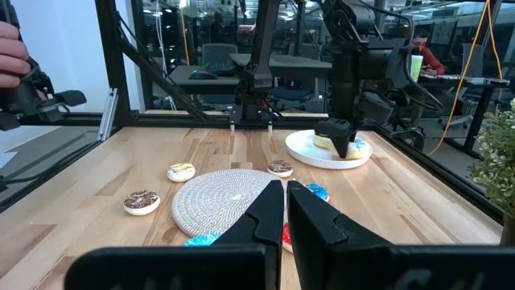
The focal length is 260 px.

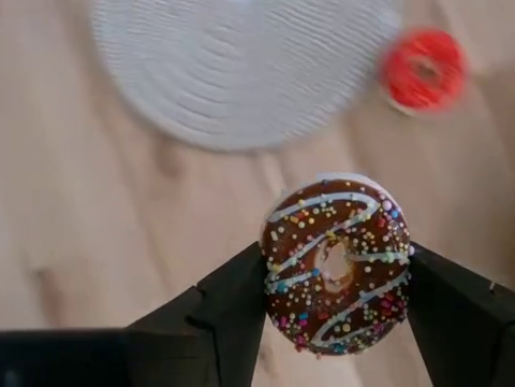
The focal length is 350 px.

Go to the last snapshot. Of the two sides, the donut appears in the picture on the right.
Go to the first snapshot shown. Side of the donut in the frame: left.
